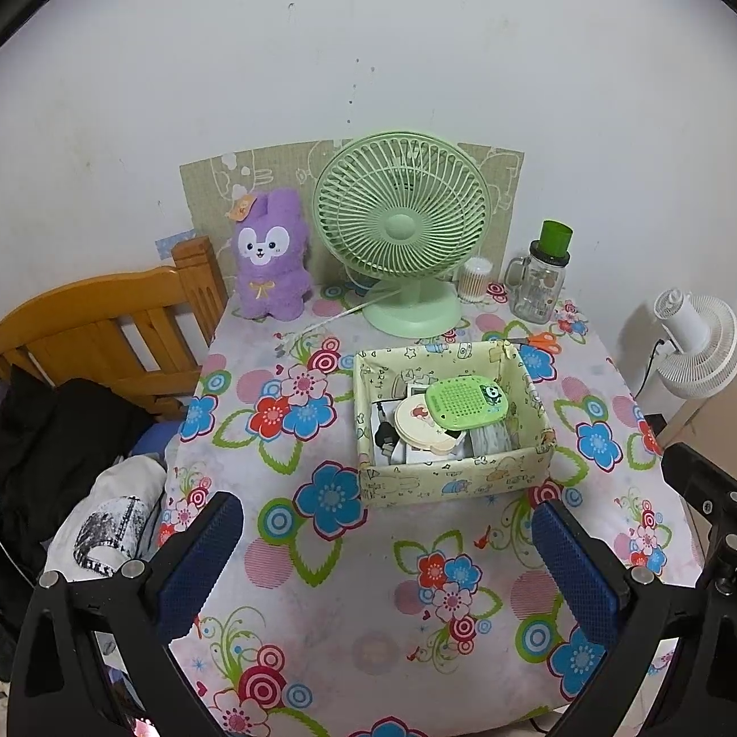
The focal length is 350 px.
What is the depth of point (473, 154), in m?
0.476
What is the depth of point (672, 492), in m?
0.371
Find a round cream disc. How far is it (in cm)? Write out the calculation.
Pixel: (419, 424)
Opposite edges: (405, 442), (434, 420)
Span in the image = sqrt((434 - 405)^2 + (442 - 420)^2) = 36 px
Physical span: about 4.0 cm
Distance = focal length * physical span / span in the image = 350 * 4.0 / 36 = 38.9 cm
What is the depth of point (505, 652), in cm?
27.1
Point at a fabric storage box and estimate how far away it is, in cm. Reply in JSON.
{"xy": [456, 485], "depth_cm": 34.0}
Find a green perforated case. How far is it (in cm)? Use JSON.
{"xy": [467, 401], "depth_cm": 38.1}
